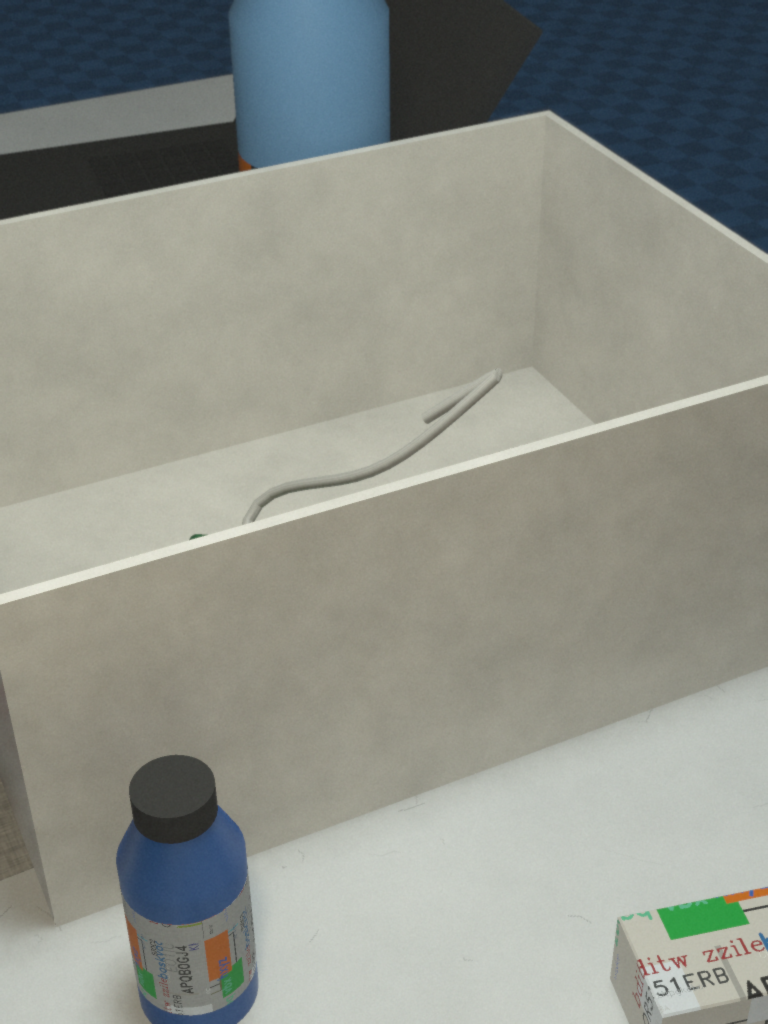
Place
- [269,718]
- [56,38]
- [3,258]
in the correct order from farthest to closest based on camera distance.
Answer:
[56,38] > [3,258] > [269,718]

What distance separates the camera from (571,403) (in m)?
0.931

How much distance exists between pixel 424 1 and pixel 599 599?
1.901 feet

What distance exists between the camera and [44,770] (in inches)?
22.43

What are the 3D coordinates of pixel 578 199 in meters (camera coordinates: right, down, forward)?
(0.111, -0.178, 0.859)

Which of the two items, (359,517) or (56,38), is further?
(56,38)

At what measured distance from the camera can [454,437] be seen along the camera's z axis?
2.958ft

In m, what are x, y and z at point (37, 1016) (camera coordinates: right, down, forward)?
(-0.134, 0.195, 0.585)

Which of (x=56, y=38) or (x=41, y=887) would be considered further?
(x=56, y=38)

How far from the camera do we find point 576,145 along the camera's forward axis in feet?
2.775

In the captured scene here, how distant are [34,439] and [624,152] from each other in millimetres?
2419

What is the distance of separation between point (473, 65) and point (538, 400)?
0.235 meters

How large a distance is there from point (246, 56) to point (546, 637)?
1.211 feet

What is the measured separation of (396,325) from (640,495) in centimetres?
30.5

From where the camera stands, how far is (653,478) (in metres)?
0.631

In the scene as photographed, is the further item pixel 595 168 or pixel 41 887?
pixel 595 168

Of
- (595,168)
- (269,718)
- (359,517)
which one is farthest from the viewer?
(595,168)

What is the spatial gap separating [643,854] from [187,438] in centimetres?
37.5

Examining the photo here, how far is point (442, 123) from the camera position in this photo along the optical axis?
100.4 centimetres

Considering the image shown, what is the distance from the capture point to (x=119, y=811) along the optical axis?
1.965 ft

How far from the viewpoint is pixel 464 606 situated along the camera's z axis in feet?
2.042

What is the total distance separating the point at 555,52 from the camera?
11.558 feet

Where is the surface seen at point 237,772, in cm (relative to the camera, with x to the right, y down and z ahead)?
(-6.0, 10.6, 61.6)
